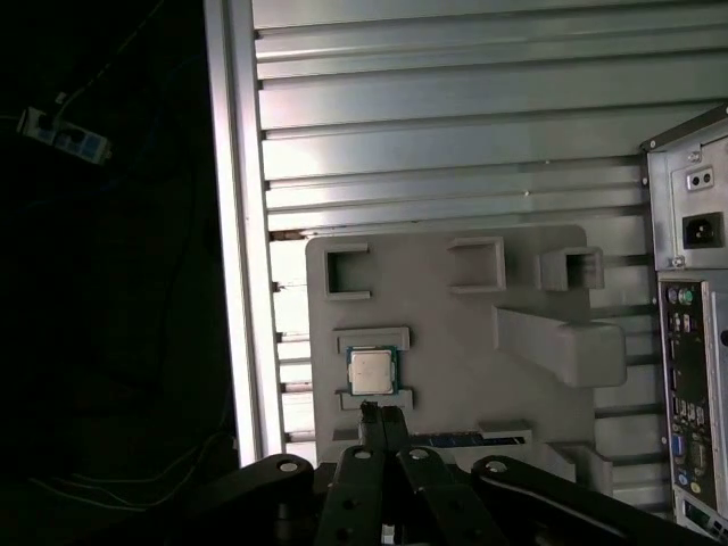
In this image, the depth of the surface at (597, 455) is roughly thirteen inches.
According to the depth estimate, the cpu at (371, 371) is thirteen inches from the camera.
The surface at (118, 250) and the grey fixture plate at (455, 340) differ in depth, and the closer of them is the grey fixture plate at (455, 340).
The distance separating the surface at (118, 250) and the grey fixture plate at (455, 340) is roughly forty-four inches.
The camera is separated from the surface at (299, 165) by fourteen inches.
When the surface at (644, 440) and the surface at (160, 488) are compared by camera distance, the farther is the surface at (160, 488).
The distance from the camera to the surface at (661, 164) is thirteen inches.
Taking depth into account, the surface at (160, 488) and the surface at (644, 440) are forty-eight inches apart.
